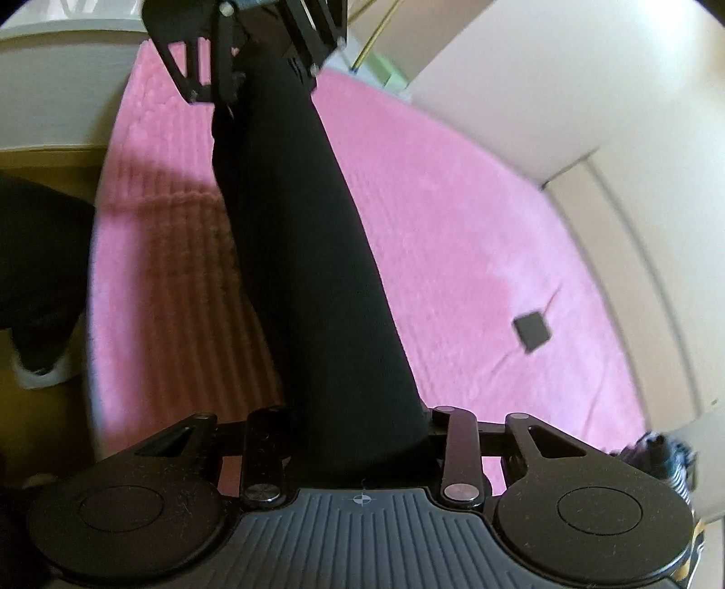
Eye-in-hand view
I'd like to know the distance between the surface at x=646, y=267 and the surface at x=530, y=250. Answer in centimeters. 102.2 cm
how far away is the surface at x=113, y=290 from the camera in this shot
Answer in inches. 8.0 in
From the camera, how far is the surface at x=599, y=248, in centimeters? 140.6 cm
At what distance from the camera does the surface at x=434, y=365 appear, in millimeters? 393 mm
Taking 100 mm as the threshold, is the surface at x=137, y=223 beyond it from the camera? yes
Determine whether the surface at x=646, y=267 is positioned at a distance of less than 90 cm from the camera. no
